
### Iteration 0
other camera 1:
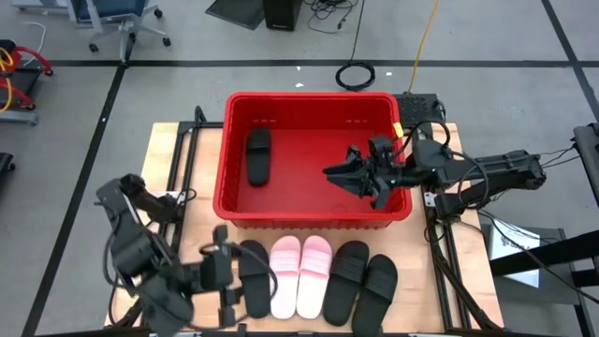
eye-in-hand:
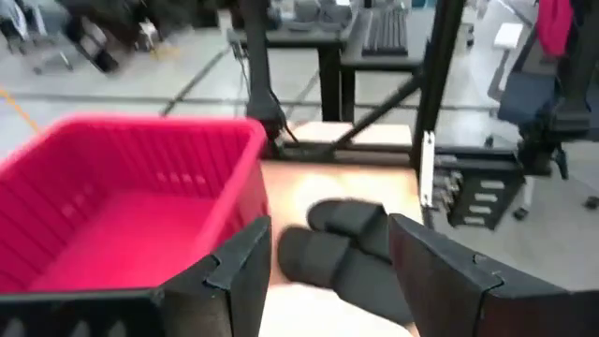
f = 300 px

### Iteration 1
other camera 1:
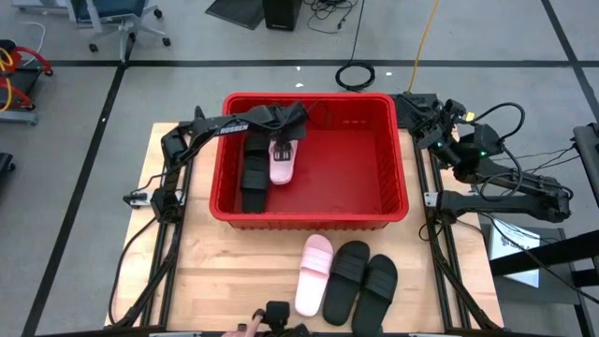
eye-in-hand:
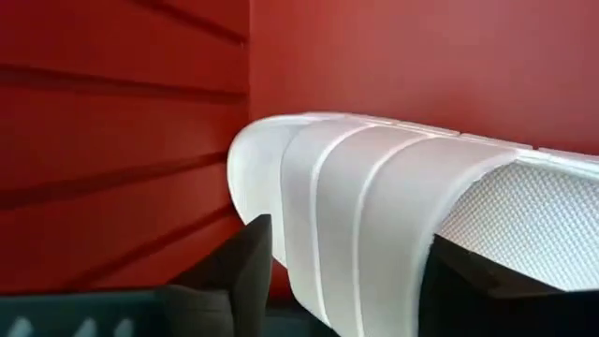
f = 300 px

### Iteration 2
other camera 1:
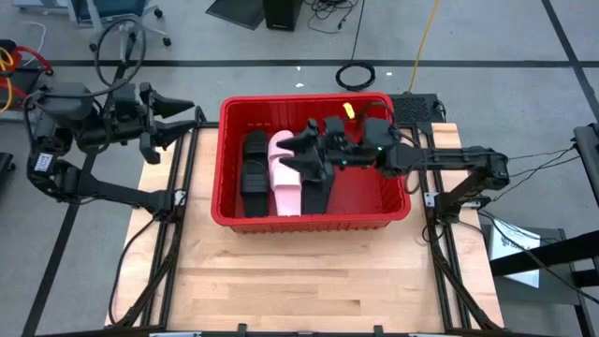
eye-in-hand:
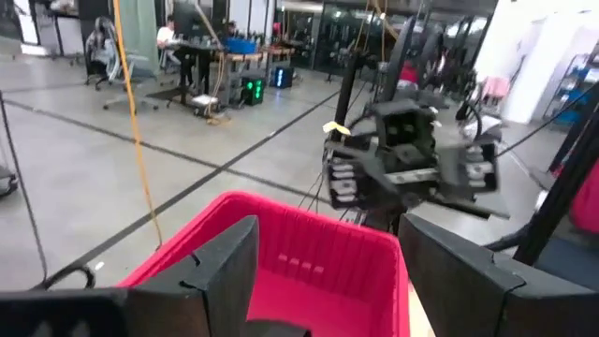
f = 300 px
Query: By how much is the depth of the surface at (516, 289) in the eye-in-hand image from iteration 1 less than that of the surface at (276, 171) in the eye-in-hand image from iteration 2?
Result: 332.9 cm
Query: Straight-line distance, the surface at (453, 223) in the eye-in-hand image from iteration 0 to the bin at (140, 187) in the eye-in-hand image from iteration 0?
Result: about 80.3 cm
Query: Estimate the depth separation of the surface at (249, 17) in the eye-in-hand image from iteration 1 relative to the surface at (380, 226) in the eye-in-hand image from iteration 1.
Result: about 7.4 cm
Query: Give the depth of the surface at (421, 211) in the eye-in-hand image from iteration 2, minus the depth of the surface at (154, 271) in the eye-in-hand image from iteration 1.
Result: 288.0 cm
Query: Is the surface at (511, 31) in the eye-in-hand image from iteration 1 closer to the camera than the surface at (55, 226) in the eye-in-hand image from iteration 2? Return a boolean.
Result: true
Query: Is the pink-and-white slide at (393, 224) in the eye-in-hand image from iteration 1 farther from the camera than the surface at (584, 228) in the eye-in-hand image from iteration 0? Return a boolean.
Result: false
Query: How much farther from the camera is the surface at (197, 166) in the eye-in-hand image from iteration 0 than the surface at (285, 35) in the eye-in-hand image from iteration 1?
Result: 47.4 cm
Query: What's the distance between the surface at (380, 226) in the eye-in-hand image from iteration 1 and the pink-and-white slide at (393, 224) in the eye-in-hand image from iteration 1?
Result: about 0.4 cm
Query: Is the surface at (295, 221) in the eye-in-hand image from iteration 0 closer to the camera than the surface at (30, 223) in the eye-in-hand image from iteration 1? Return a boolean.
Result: false
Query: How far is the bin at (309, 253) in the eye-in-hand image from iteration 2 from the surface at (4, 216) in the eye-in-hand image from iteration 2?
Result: about 249.4 cm
